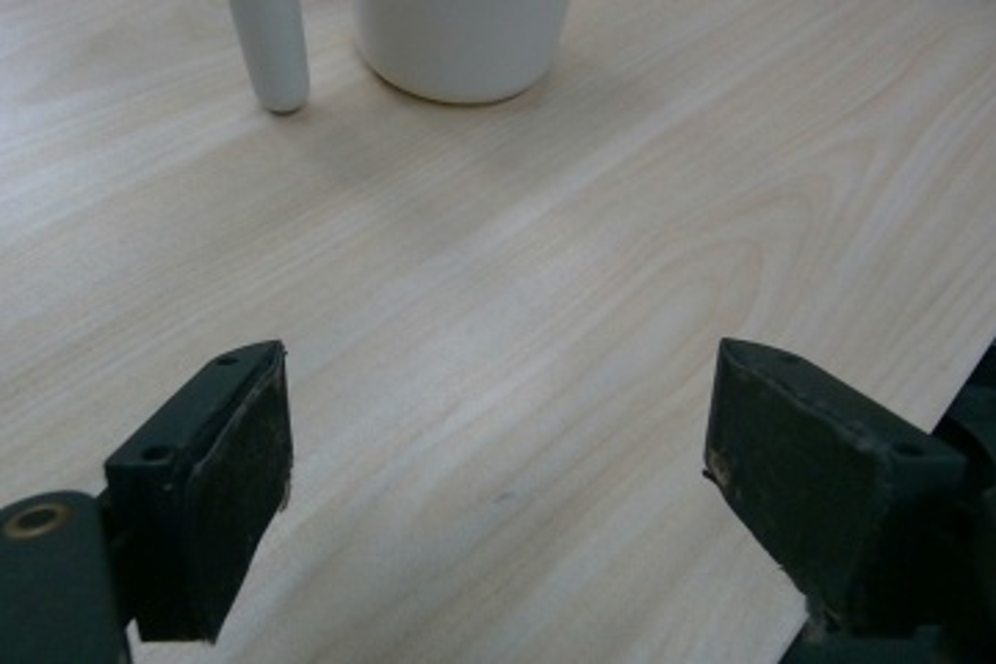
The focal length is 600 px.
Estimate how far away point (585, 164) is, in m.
0.189
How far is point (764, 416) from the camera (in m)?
0.082
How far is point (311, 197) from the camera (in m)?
0.172
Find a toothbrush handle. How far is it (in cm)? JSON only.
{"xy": [272, 53], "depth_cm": 17.0}
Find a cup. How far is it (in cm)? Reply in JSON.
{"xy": [460, 42], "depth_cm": 17.9}
